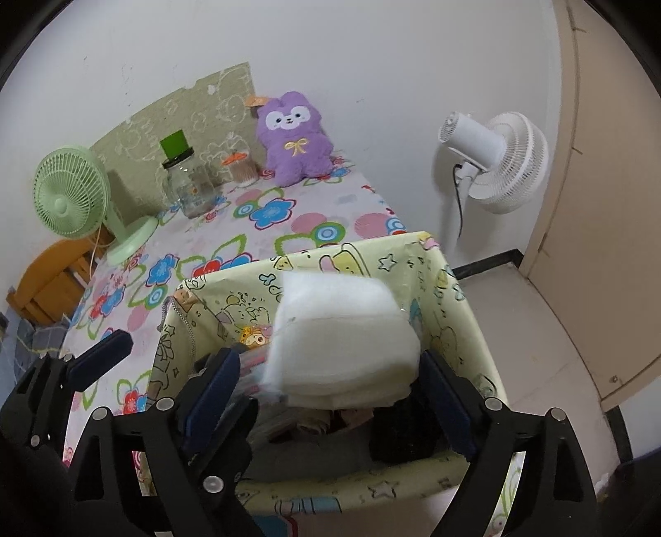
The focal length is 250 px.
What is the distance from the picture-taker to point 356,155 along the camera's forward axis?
598 mm

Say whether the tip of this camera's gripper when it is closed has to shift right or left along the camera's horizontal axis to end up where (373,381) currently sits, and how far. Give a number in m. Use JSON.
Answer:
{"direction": "right", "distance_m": 0.018}

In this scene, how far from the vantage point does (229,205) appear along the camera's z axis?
0.47 metres

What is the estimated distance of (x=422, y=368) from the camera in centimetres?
10.5

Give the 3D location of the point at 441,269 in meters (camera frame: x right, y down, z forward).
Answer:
(0.068, -0.008, 0.143)

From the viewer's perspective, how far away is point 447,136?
46.4 cm

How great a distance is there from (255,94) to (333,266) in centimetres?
51.5

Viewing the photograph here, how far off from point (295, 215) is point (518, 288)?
1.18m

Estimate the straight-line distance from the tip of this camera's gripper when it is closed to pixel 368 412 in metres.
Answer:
0.05

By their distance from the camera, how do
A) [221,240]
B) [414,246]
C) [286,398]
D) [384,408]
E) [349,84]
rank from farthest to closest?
[349,84], [221,240], [414,246], [384,408], [286,398]

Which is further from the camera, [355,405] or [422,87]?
[422,87]

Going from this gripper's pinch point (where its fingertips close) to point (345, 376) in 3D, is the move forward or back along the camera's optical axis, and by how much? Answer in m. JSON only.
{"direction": "back", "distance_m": 0.030}

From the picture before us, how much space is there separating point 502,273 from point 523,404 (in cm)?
67.5

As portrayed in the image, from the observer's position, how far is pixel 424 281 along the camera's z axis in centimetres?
16.6

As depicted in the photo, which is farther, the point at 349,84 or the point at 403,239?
the point at 349,84

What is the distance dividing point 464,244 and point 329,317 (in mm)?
999

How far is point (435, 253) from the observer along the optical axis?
15.2 centimetres

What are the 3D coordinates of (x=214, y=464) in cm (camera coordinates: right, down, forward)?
(-3.9, 6.2, 6.4)

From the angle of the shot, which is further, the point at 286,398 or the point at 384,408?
the point at 384,408

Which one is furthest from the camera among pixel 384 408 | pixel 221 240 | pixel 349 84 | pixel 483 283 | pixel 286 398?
pixel 483 283

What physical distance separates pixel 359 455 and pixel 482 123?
0.86 metres

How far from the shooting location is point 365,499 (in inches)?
2.83

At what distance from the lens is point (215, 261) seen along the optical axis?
1.157 ft

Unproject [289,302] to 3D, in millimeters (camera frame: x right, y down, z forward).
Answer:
(-20, 10, 132)

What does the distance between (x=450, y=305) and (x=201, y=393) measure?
0.425 ft

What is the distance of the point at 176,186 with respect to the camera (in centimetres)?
41.7

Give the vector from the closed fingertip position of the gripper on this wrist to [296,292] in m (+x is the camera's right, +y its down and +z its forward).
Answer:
(-0.018, -0.031, 0.006)
